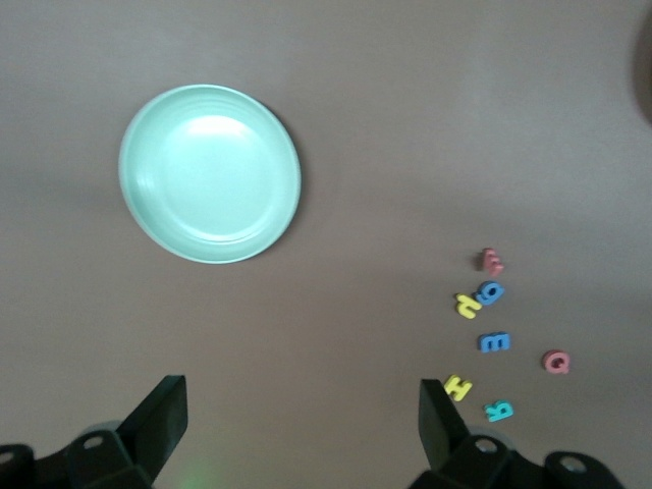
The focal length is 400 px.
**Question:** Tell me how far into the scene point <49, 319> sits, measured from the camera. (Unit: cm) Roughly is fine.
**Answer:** 52 cm.

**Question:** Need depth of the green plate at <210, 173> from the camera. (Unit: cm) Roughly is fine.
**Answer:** 46 cm.

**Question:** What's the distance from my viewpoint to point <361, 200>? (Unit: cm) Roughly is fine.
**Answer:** 47 cm.

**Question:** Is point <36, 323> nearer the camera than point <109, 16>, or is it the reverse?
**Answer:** Point <109, 16>.

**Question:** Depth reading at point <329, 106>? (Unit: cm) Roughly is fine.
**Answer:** 44 cm.

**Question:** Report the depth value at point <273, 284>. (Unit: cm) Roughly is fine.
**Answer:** 50 cm.

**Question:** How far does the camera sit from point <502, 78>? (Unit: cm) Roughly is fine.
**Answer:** 44 cm.

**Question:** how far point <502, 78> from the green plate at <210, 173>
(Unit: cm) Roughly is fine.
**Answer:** 35 cm.

